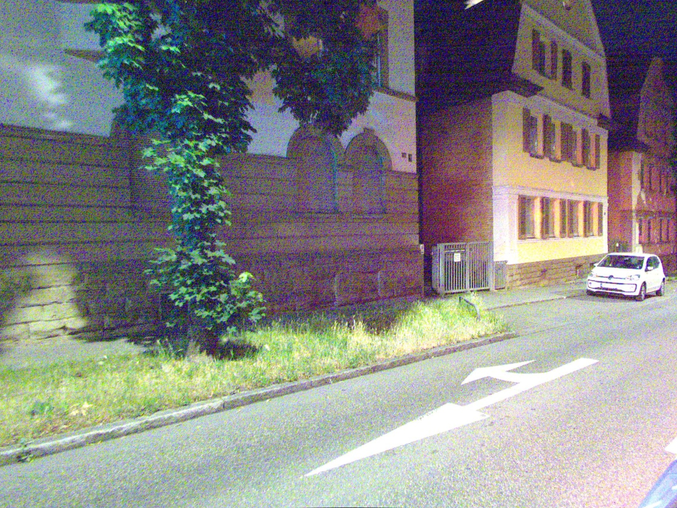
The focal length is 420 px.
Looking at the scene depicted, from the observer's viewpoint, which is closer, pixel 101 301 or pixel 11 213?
pixel 11 213

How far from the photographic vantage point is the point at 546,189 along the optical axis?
52.4 feet

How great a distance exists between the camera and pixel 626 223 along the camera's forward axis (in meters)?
22.9

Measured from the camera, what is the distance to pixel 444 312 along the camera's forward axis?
307 inches

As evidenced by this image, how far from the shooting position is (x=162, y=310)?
7.33 metres

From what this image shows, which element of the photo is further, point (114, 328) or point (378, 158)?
point (378, 158)

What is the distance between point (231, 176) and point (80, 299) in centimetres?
319

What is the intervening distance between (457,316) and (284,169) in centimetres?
445

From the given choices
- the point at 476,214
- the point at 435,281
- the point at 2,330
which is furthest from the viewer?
the point at 476,214

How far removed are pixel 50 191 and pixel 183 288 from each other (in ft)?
10.4

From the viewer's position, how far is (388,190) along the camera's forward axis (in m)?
10.7

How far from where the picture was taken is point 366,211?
10.5 metres

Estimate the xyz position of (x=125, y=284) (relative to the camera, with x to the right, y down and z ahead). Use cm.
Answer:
(-343, 48, 691)

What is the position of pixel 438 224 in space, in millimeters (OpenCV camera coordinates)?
(4051, -1145, 16891)

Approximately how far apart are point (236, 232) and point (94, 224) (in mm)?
2350

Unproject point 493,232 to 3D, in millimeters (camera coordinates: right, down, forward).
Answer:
(5590, -757, 14966)

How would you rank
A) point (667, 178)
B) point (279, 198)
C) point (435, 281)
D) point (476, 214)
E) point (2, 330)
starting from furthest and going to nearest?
point (667, 178)
point (476, 214)
point (435, 281)
point (279, 198)
point (2, 330)

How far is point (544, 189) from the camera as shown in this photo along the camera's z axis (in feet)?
52.1

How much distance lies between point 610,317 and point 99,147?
424 inches

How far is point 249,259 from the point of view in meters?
8.21

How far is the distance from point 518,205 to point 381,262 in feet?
23.2

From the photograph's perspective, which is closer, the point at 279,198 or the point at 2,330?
the point at 2,330

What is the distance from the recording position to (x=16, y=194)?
6080mm
